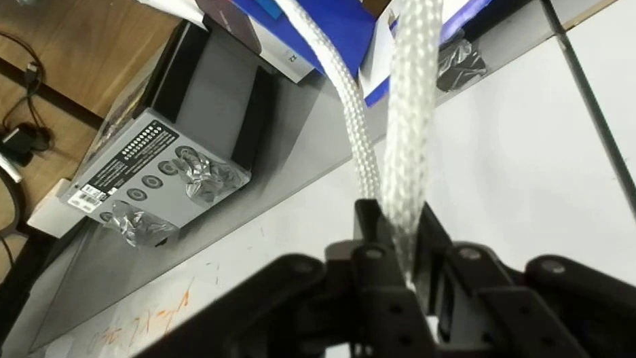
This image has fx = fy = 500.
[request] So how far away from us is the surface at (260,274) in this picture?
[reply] 117 millimetres
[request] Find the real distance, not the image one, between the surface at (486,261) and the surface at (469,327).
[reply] 21 millimetres
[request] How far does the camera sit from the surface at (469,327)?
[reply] 112 millimetres
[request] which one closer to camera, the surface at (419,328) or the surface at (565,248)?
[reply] the surface at (419,328)
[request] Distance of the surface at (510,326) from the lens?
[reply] 94 millimetres
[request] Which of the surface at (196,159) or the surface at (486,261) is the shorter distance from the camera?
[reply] the surface at (486,261)
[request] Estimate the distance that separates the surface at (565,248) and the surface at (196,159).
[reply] 383 millimetres
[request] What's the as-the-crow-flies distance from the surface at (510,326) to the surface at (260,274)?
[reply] 54 millimetres
